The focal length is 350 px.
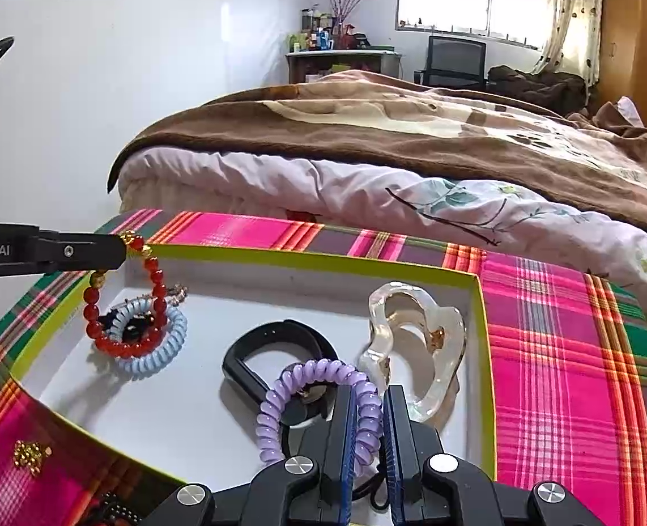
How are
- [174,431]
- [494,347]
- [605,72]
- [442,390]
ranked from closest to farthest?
[442,390]
[174,431]
[494,347]
[605,72]

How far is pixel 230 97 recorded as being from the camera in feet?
3.082

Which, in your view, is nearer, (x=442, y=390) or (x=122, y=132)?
(x=442, y=390)

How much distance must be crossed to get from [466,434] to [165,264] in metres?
0.243

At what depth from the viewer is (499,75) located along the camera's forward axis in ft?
6.142

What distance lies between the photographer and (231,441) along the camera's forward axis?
0.499ft

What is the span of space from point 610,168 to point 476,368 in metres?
1.032

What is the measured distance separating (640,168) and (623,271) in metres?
0.923

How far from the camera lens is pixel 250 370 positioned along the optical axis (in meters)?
0.166

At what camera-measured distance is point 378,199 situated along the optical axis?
545mm

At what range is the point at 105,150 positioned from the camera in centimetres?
124.0

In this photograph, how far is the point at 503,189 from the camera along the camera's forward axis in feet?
1.677

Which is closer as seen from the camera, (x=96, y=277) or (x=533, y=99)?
(x=96, y=277)

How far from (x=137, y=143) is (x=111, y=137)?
29.84 inches

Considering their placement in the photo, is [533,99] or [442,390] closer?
[442,390]

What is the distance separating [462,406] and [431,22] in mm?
2895

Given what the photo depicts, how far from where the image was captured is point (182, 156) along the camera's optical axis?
67.9 centimetres

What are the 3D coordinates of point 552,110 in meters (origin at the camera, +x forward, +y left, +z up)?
(1.730, -1.410, 1.048)

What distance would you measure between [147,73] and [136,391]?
5.449 ft

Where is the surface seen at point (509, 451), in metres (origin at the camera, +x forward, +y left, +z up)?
(0.135, -0.090, -0.091)

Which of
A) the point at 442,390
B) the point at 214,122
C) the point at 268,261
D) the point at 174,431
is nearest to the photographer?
the point at 442,390

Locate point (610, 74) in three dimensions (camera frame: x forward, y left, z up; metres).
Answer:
(1.402, -1.729, 1.307)

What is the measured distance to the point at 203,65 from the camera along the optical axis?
5.308ft
